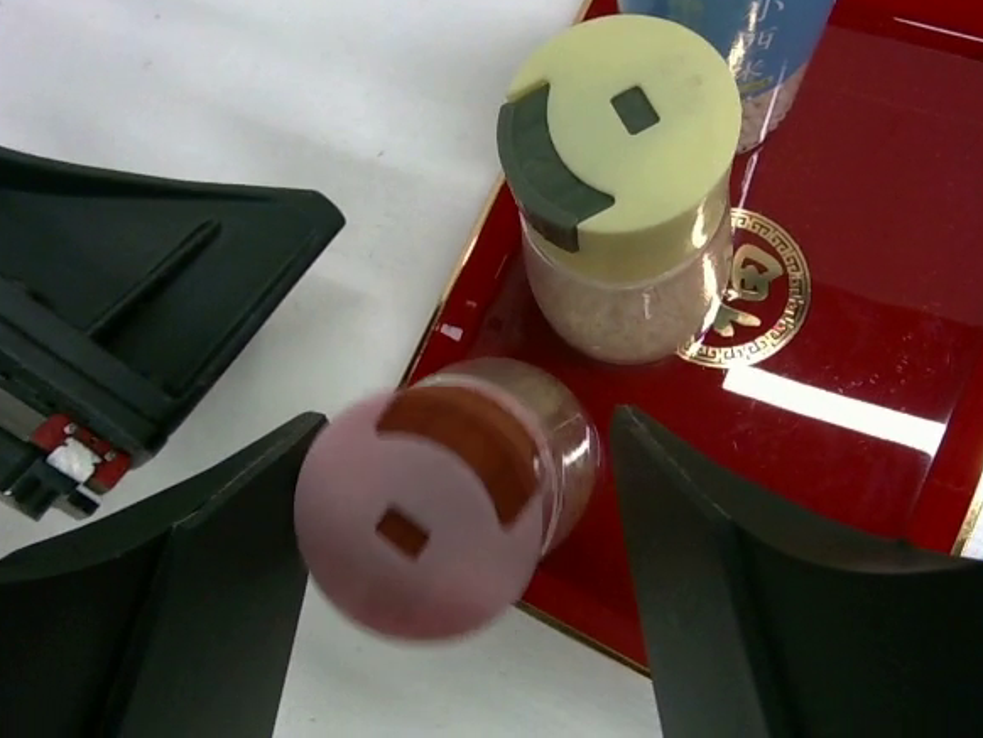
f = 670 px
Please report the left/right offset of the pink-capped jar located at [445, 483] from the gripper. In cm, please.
left 0.2 cm
